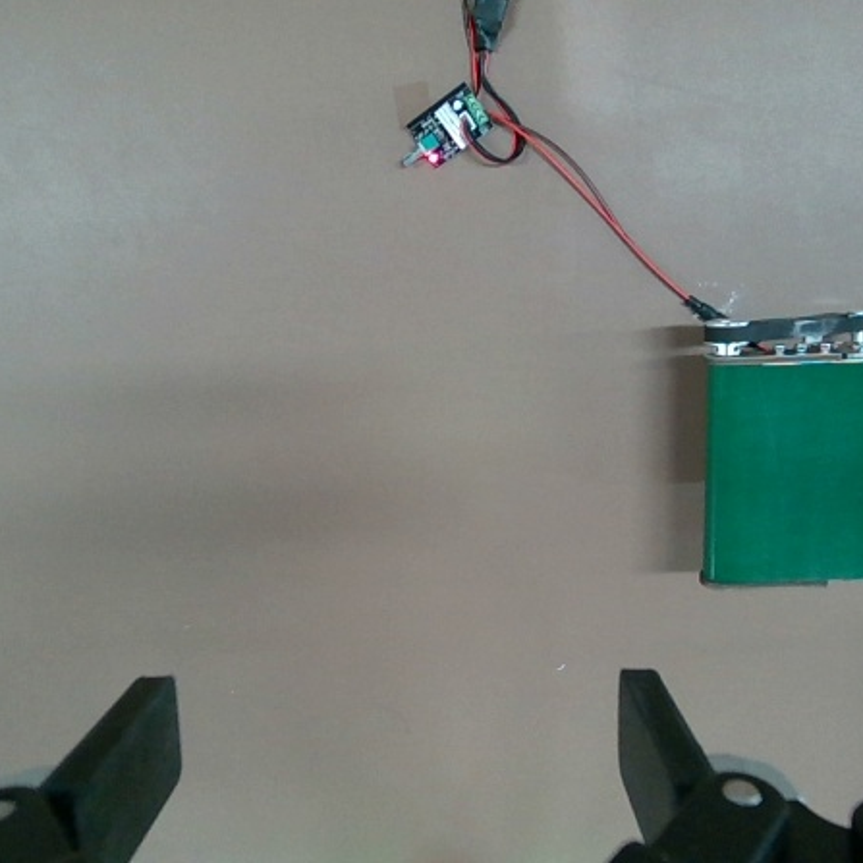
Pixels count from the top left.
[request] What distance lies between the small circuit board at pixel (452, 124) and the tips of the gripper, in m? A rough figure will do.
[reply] around 0.42 m
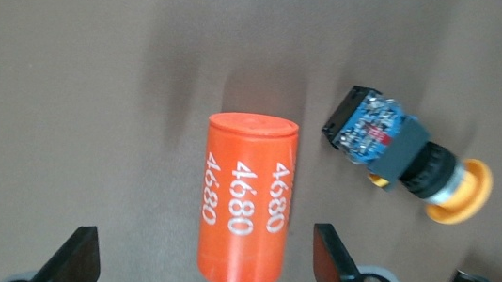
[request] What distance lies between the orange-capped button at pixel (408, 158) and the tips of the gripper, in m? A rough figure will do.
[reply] around 0.10 m
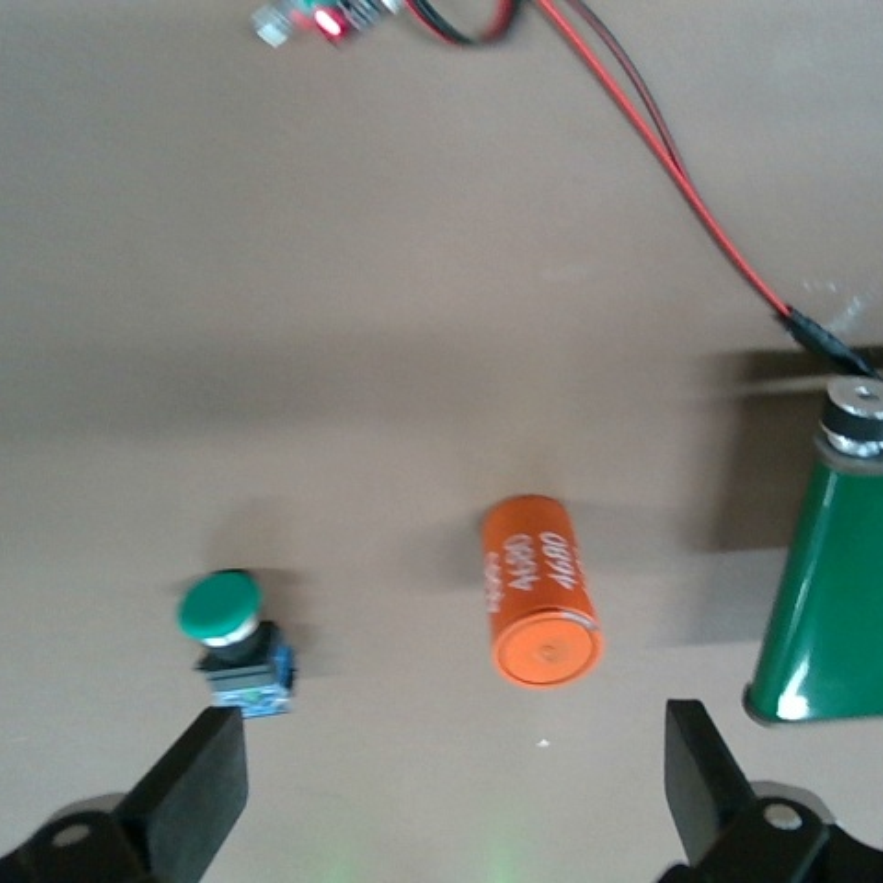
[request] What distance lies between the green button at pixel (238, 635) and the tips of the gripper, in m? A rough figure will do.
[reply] around 0.21 m
